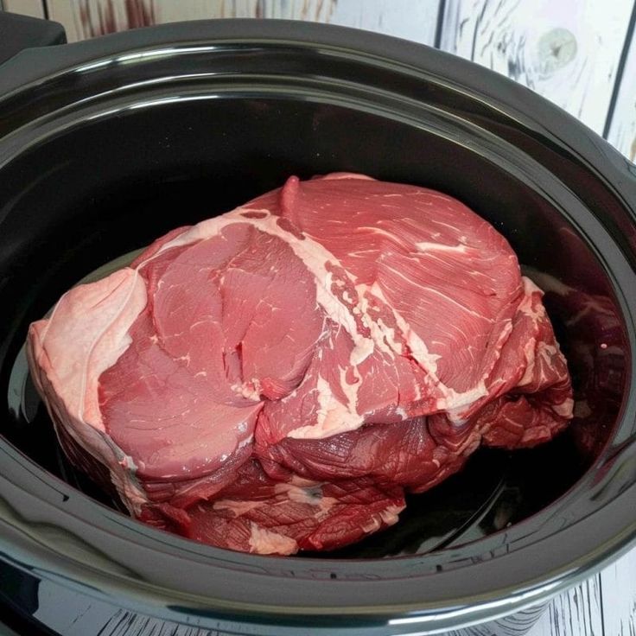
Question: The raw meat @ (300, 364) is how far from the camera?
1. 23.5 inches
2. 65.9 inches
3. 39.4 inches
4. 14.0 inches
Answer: 1

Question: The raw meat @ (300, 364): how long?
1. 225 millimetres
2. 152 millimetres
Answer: 1

